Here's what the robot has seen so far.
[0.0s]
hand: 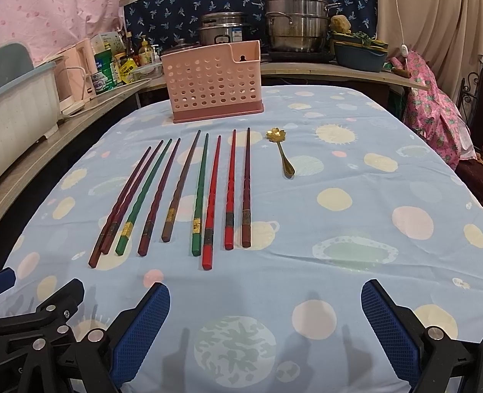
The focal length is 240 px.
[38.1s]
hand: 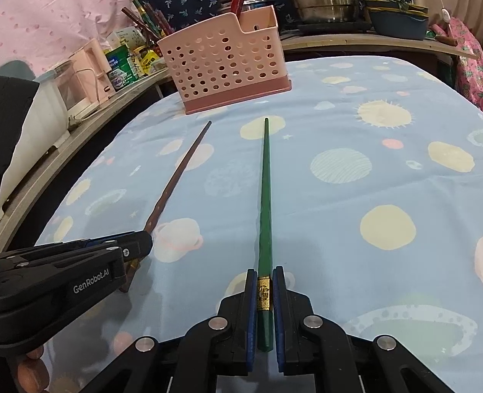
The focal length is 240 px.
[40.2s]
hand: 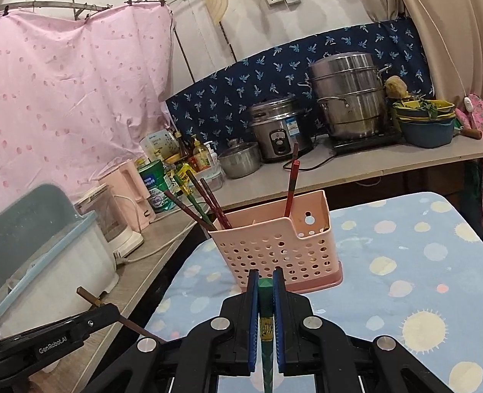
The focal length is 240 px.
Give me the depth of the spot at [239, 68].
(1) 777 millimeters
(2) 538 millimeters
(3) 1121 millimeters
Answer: (3)
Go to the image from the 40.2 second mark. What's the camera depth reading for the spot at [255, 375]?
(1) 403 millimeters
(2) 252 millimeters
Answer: (2)
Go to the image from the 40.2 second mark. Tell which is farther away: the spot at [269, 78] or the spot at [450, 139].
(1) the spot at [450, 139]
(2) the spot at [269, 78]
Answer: (2)
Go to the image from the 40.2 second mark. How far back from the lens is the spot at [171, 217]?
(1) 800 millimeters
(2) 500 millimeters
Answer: (1)
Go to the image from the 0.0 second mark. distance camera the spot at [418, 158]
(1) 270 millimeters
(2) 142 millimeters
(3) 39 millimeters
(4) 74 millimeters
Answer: (1)
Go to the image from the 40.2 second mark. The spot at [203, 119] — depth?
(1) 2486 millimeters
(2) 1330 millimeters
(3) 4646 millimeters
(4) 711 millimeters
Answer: (2)
